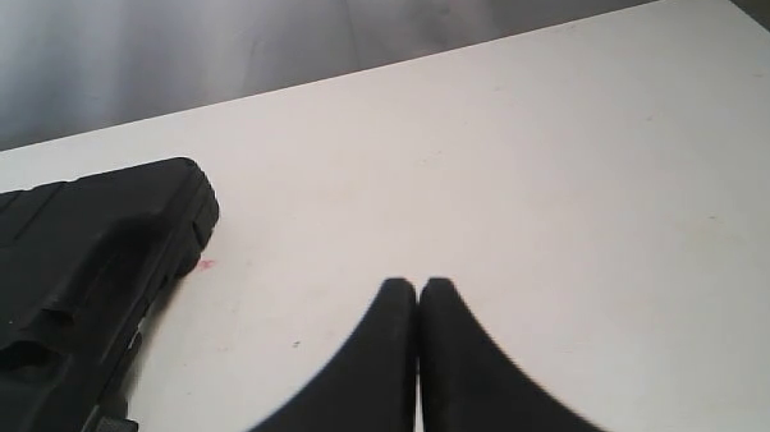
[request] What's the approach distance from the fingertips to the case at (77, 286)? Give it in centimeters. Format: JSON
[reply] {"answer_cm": 25.4}
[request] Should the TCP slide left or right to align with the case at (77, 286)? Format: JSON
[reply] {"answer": "left"}
